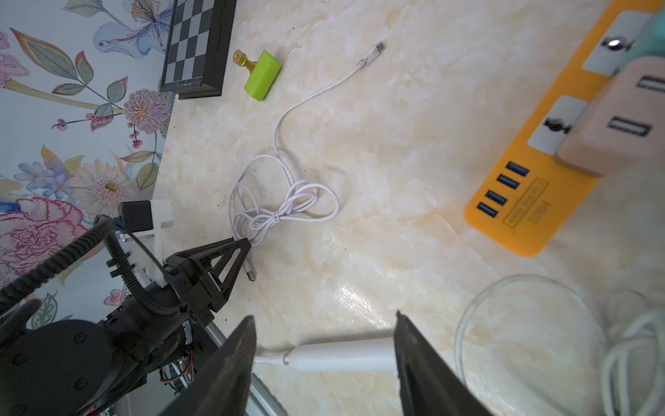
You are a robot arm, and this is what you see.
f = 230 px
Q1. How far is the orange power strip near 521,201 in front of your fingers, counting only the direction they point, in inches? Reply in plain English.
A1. Counting only the direction the gripper points, the orange power strip near 521,201 is ahead of the jaw tips by 2.9 inches.

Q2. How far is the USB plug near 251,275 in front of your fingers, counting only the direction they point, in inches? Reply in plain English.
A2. Counting only the direction the gripper points, the USB plug near 251,275 is ahead of the jaw tips by 7.3 inches.

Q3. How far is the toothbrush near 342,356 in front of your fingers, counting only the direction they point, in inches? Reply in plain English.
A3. Counting only the direction the gripper points, the toothbrush near 342,356 is ahead of the jaw tips by 3.1 inches.

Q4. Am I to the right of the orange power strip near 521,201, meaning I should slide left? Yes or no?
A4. No.

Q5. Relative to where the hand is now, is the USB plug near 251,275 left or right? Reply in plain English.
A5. The USB plug near 251,275 lies to the gripper's left.

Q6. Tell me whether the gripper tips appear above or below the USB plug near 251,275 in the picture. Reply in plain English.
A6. In the picture, the gripper tips are below the USB plug near 251,275.

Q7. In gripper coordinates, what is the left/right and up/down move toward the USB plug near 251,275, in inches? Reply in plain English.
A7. The sideways and vertical offset from the gripper's axis to the USB plug near 251,275 is 4.2 inches to the left and 5.8 inches down.

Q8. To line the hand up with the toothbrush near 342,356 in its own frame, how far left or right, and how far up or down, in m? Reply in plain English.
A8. The sideways and vertical offset from the gripper's axis to the toothbrush near 342,356 is 0.016 metres to the right and 0.144 metres down.

